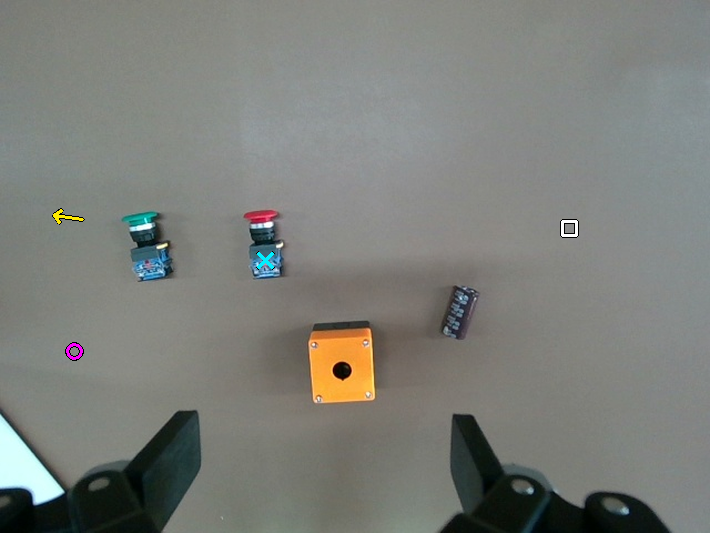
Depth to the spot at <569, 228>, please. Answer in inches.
21in
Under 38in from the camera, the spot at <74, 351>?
Yes
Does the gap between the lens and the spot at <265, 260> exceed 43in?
No
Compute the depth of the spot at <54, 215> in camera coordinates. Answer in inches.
20in
